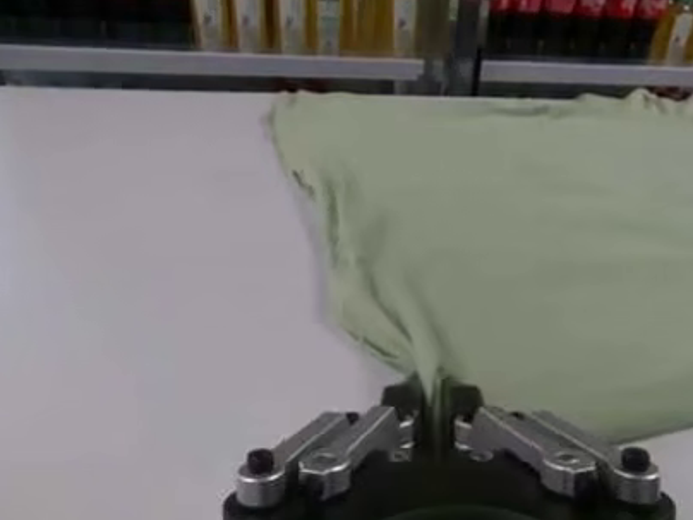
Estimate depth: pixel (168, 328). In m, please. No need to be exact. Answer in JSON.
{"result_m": 0.28}
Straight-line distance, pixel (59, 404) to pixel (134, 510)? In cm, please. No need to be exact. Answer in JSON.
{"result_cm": 7}
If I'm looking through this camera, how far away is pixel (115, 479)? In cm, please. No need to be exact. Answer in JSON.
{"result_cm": 21}
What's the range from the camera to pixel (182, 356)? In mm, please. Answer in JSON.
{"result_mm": 265}
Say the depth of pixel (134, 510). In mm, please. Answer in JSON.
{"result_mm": 201}
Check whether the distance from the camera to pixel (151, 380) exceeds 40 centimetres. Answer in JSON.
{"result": false}
